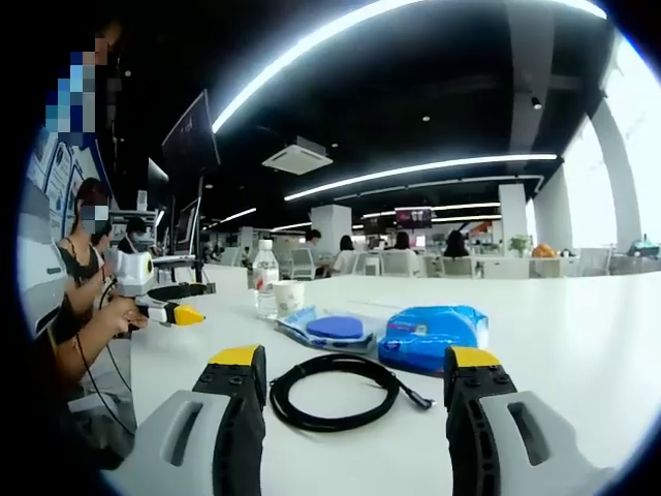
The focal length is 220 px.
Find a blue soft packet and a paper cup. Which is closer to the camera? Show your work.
Blue soft packet: at (420, 331), depth ≈ 26.3 cm
Paper cup: at (290, 291), depth ≈ 43.5 cm
Depths: 26.3 < 43.5
Answer: blue soft packet
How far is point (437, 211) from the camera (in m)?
5.18
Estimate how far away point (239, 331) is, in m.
0.37
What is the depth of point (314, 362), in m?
0.24
